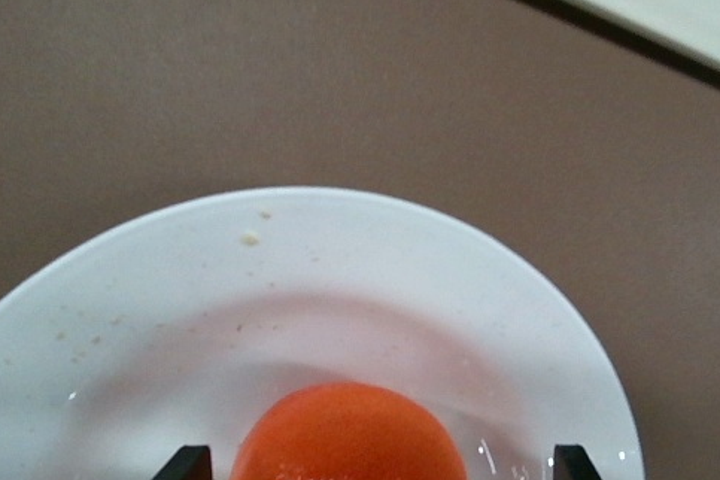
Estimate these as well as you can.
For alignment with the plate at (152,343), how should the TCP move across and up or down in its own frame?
left by 6.7 cm / up by 3.2 cm
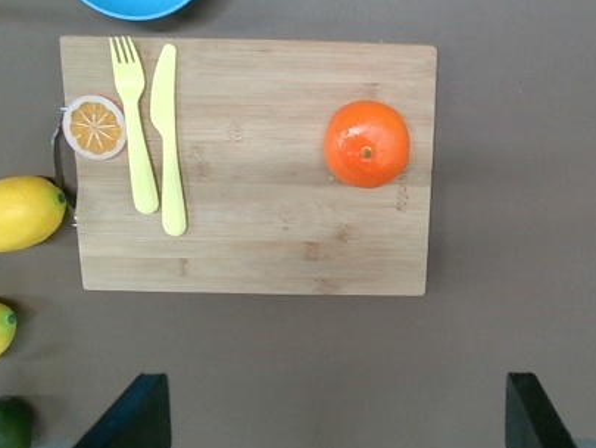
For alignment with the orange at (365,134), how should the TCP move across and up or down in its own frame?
right by 0.2 cm / up by 6.4 cm
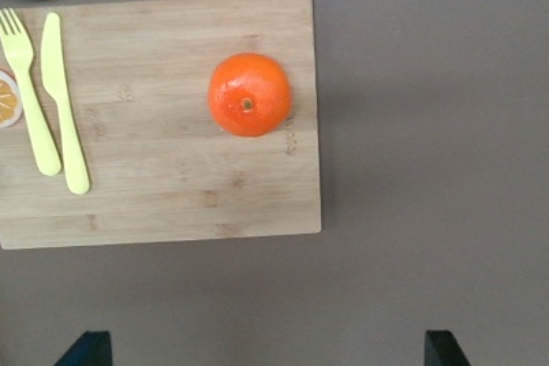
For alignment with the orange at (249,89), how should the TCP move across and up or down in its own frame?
left by 3.6 cm / up by 8.2 cm
